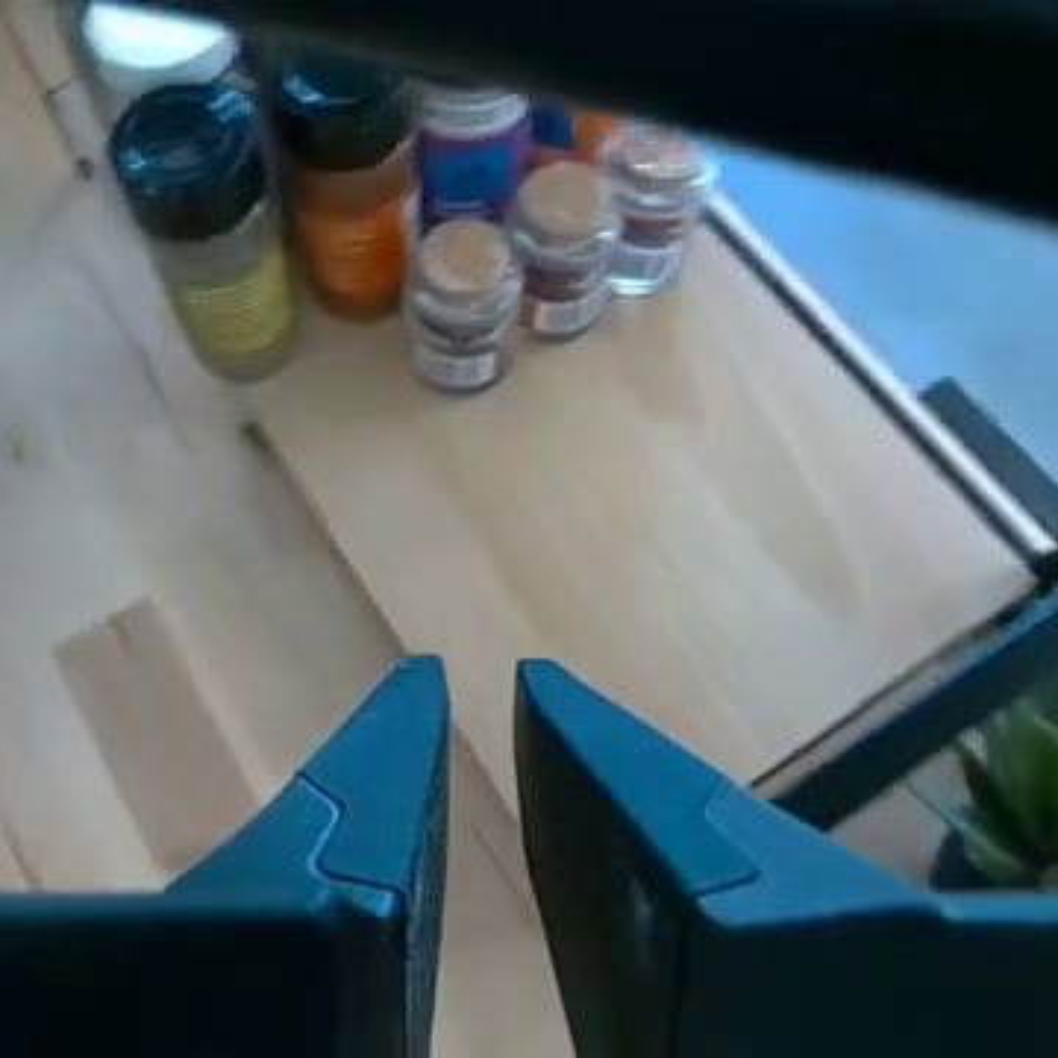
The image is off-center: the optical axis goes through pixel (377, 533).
[request] where is the jar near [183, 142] relative to the camera? answer as x, y, z in inches, using x right, y down, z forward.
[reply] (-2.4, -4.5, 10.9)
